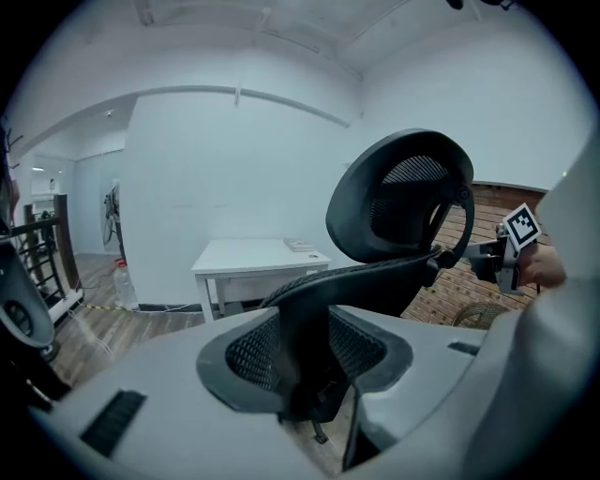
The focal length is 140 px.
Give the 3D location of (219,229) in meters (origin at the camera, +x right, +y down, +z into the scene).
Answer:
(-0.725, -0.086, 1.158)

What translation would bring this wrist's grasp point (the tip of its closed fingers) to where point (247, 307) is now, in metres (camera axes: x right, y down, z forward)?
(-0.611, 0.700, 1.318)

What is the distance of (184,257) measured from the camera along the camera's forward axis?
1.070 m

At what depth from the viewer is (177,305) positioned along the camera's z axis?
1.108 meters

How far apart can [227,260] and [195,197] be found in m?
0.710

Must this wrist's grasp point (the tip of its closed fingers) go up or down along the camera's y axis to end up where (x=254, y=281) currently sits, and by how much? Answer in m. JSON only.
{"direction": "down", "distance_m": 0.391}

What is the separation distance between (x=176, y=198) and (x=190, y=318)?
1.147m

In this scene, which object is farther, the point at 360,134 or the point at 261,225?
the point at 360,134

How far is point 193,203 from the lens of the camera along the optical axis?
1019 mm

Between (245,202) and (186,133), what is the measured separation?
0.825 metres

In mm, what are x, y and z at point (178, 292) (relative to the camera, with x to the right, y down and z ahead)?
(-1214, 535, 1096)

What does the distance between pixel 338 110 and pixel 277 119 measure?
765 millimetres

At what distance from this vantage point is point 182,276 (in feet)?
3.574

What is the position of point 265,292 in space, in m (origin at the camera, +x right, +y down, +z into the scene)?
(-0.393, 0.582, 1.478)

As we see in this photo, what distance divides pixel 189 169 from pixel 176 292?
1.167 meters

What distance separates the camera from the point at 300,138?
4.079 ft

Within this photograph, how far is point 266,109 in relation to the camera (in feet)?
3.422

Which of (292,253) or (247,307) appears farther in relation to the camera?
(247,307)

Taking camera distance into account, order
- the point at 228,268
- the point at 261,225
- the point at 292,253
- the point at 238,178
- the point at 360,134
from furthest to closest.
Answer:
the point at 360,134 > the point at 261,225 > the point at 238,178 > the point at 292,253 > the point at 228,268

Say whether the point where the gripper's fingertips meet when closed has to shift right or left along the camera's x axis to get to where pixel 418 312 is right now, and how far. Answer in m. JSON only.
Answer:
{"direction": "right", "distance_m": 1.133}

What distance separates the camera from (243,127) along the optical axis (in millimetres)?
1017

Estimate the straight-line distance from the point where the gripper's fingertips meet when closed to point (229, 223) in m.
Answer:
1.267

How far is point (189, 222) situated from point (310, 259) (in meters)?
1.064

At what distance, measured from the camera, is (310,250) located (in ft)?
3.487

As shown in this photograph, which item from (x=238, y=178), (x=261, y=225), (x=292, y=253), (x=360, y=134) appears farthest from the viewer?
(x=360, y=134)

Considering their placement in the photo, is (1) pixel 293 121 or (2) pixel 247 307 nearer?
(1) pixel 293 121

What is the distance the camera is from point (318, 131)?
1.294m
